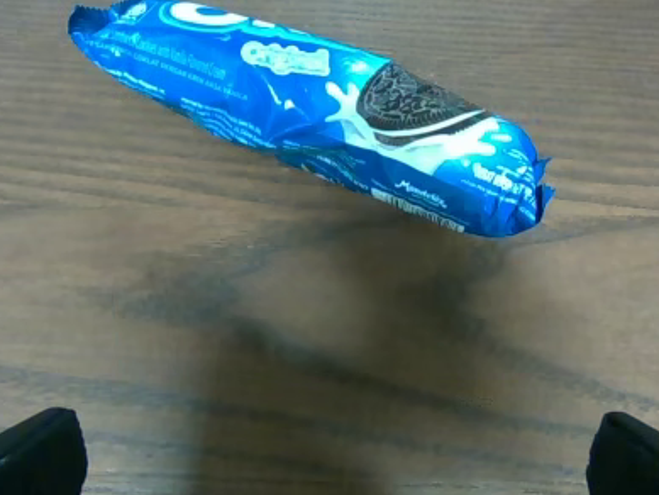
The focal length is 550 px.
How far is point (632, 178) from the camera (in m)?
0.221
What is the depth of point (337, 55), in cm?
19.7
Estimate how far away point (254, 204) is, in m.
0.219
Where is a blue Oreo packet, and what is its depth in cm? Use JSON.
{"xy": [314, 109], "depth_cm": 19.3}
